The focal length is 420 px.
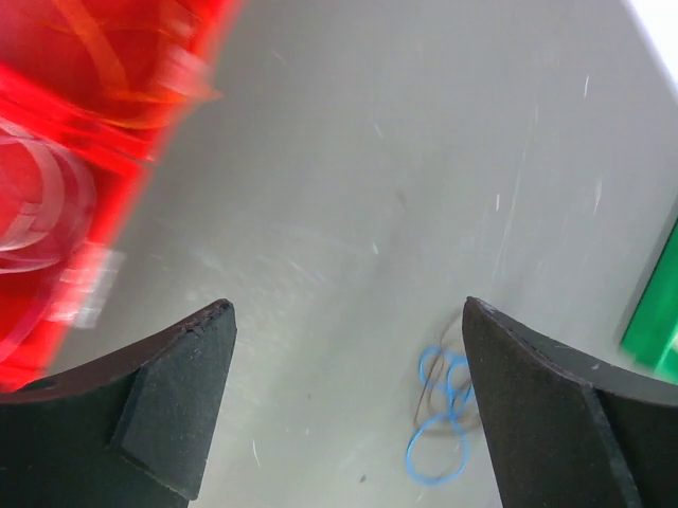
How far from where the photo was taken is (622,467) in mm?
62

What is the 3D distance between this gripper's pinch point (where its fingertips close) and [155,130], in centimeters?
14.9

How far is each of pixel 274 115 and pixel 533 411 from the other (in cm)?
28.9

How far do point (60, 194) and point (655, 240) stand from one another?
0.745 m

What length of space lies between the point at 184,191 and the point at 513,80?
347 mm

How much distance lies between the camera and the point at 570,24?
0.454 meters

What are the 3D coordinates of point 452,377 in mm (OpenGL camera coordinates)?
(124, -140, -471)

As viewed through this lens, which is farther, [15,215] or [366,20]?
[366,20]

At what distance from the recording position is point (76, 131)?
0.201 m

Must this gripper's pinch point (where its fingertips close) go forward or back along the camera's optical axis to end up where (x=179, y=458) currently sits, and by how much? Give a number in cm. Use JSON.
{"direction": "back", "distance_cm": 4.8}

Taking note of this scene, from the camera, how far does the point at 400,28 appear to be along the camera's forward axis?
0.358 meters

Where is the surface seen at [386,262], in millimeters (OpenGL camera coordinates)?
(40, -8, -398)

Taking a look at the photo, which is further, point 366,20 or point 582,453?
point 366,20

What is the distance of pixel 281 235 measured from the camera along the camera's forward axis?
344mm

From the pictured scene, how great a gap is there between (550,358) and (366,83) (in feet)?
1.034

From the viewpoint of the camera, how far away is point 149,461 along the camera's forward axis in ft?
0.283

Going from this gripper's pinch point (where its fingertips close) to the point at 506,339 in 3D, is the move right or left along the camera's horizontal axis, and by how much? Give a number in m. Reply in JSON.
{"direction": "right", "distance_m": 0.040}

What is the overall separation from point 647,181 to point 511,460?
0.637 metres

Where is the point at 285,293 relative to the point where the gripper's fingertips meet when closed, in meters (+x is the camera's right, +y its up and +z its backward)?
(-0.051, -0.014, -0.206)

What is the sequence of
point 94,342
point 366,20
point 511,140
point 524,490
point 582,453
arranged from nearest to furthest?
point 582,453
point 524,490
point 94,342
point 366,20
point 511,140

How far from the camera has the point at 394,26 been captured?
355 mm

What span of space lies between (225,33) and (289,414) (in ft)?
1.050

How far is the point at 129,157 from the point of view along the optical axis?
0.213m

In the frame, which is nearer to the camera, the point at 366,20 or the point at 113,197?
the point at 113,197

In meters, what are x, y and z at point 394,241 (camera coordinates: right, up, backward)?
(0.048, 0.012, -0.398)

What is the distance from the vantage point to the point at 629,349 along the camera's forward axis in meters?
0.616

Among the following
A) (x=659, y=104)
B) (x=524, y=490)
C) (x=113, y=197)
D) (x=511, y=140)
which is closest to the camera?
(x=524, y=490)
